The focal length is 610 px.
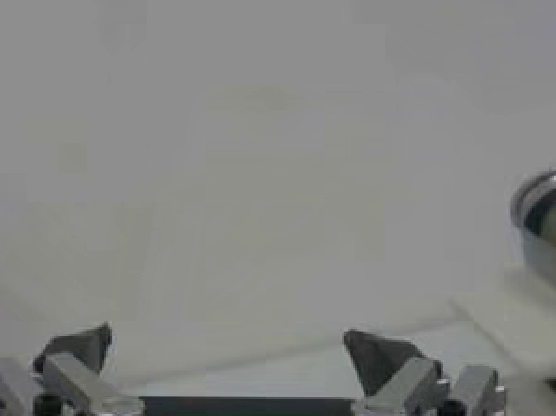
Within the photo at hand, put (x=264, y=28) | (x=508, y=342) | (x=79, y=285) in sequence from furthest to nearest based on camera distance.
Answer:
(x=79, y=285)
(x=264, y=28)
(x=508, y=342)

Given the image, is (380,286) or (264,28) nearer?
(264,28)

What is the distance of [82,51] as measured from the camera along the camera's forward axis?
0.572m

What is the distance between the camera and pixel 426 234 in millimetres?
652

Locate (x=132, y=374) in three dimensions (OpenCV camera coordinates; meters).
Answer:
(-0.161, 0.183, 0.665)

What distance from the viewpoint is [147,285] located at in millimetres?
642

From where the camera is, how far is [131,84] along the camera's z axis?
0.585m

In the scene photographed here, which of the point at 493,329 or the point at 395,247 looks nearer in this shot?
the point at 493,329

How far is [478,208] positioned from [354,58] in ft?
0.660

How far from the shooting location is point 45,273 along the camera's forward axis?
631 millimetres

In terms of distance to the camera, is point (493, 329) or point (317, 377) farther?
point (317, 377)

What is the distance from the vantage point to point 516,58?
0.608 metres

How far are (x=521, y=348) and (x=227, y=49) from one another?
1.348 feet

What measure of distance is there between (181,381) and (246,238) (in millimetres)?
168

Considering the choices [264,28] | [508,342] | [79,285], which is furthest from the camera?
[79,285]

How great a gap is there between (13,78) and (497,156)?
486 millimetres

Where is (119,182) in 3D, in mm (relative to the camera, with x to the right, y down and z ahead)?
(-162, -26, 611)

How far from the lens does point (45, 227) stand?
61.7cm

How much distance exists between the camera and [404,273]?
0.661m

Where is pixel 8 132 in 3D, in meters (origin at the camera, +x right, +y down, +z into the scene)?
(-0.272, -0.076, 0.588)

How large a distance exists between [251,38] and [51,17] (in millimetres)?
194

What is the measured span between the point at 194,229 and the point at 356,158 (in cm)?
17.9

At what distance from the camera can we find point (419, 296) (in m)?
0.669
